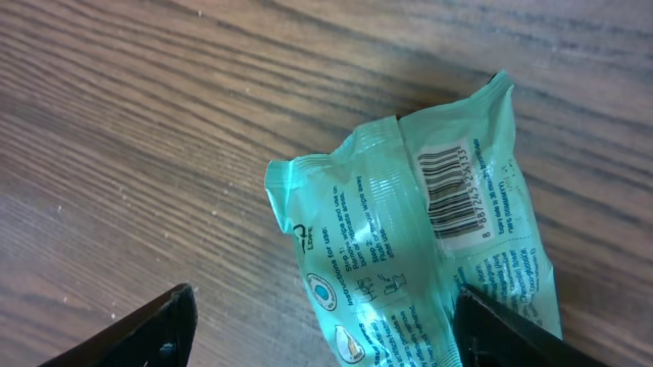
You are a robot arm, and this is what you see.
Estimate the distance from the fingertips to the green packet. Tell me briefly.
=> roughly 0.036 m
